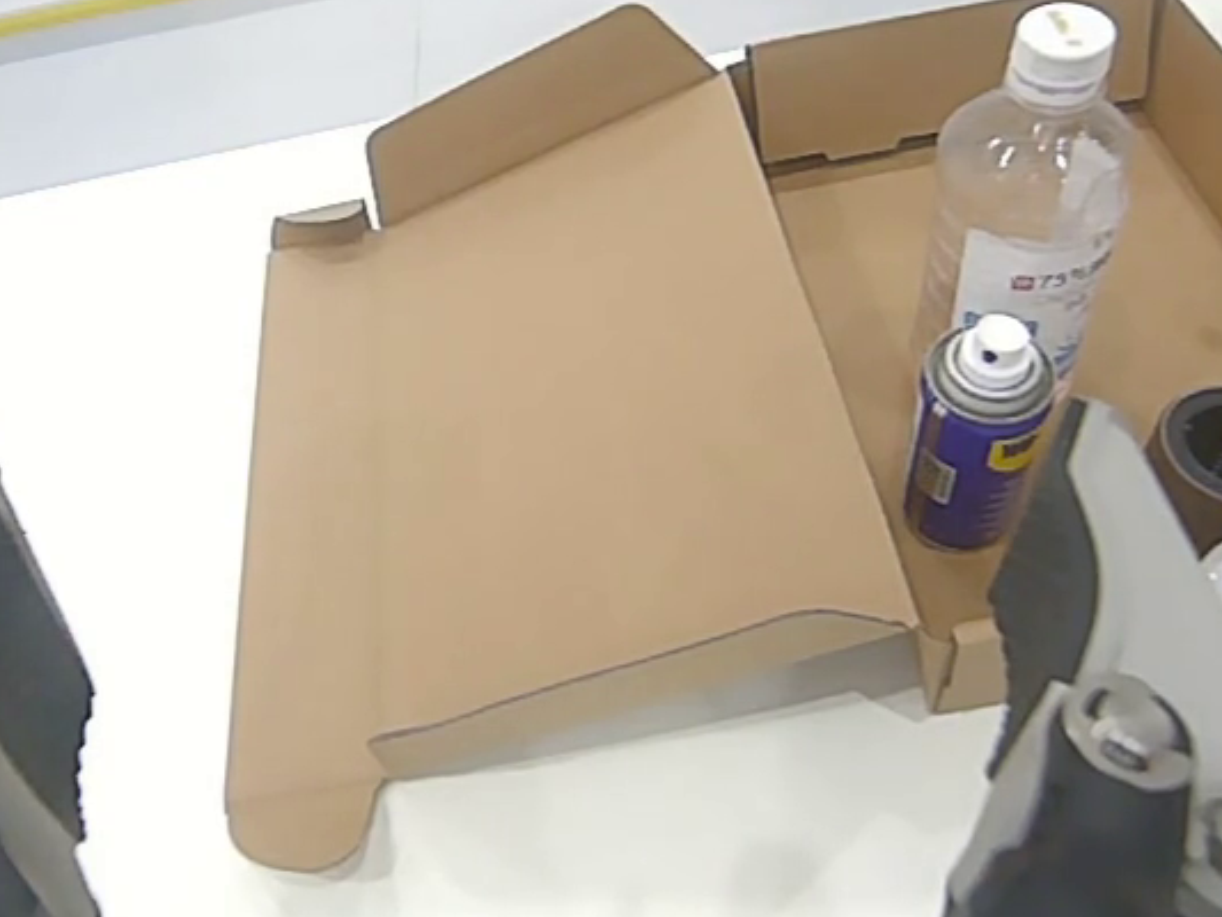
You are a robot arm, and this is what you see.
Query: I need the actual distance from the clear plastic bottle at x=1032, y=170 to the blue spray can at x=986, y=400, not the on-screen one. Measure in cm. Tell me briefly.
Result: roughly 7.9 centimeters
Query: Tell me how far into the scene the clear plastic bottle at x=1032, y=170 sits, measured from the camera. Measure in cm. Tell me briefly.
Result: Roughly 36.9 centimeters.
